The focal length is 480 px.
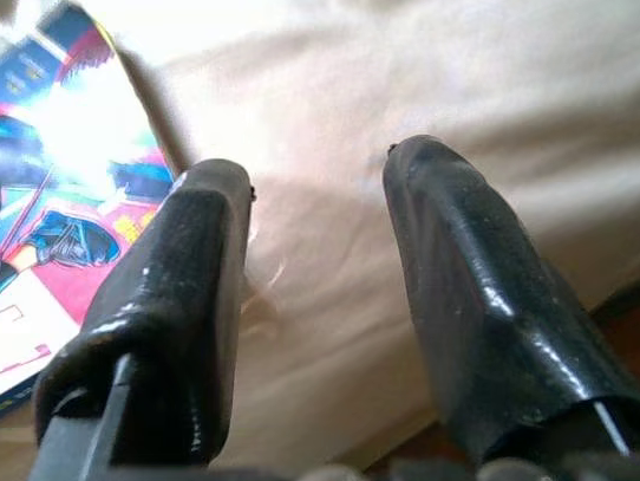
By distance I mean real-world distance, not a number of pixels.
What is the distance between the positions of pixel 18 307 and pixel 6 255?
0.021 m

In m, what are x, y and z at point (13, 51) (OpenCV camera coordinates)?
(-0.137, -0.085, 0.206)

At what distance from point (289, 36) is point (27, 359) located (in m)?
0.156

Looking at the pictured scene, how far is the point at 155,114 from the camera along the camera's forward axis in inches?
7.39

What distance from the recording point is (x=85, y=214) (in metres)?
0.170

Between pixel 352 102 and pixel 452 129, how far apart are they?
0.126 ft

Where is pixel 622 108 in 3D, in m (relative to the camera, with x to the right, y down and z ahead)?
(0.108, -0.047, 0.168)

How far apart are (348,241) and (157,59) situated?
0.390ft

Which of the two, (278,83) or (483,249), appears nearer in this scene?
(483,249)

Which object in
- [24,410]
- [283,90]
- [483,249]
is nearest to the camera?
[483,249]

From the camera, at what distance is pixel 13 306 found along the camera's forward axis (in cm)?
16.2

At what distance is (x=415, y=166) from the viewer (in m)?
0.084

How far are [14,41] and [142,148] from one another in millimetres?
113

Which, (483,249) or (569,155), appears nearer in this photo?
(483,249)

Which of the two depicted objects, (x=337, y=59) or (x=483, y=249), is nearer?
(x=483, y=249)

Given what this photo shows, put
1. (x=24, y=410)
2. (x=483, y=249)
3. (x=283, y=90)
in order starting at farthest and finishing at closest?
(x=283, y=90), (x=24, y=410), (x=483, y=249)

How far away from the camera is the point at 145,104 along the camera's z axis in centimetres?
19.0

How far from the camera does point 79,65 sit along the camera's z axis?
0.643 ft

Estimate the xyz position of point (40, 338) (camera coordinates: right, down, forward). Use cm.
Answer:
(-9.4, 3.3, 15.6)

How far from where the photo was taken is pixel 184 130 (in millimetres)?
182

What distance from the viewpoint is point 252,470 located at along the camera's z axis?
0.053 meters

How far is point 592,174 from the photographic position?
0.554 ft
